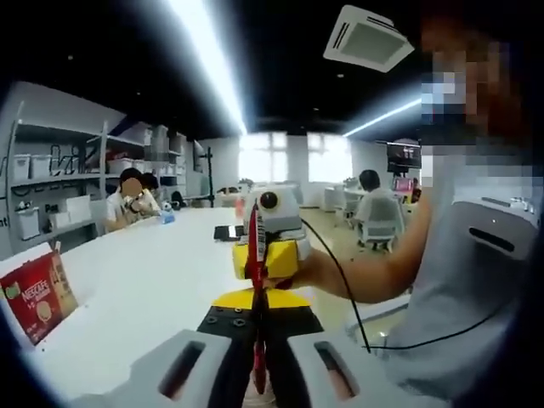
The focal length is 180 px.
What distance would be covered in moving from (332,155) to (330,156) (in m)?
0.09

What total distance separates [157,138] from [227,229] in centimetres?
321.6

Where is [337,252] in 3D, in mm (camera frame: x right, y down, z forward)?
(950, 638, 2259)

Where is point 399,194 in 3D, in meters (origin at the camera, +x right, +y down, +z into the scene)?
(1.978, -0.176, 2.162)

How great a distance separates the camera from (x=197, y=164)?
191.2 centimetres

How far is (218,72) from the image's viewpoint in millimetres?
1865

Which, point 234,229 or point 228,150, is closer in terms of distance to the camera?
point 234,229

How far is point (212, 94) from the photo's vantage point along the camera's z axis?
2703 mm

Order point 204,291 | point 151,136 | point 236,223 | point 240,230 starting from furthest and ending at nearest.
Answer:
point 151,136 > point 236,223 > point 240,230 > point 204,291

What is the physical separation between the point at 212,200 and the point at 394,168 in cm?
277.0

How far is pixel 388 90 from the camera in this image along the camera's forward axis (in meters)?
2.12

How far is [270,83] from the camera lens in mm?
2519

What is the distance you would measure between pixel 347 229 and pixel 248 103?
127.18 inches

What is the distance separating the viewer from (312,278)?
26.0cm

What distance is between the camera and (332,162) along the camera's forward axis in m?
4.80

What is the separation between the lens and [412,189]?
200.5 centimetres

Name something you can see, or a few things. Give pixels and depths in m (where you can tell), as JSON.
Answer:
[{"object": "thin red coffee pouch", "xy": [257, 256]}, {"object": "red Nescafe box", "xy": [39, 297]}, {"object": "white table", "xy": [145, 290], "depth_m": 0.389}, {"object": "black cable", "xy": [348, 290]}, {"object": "grey shirt", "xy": [475, 280]}]

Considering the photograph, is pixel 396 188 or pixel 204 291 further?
pixel 396 188
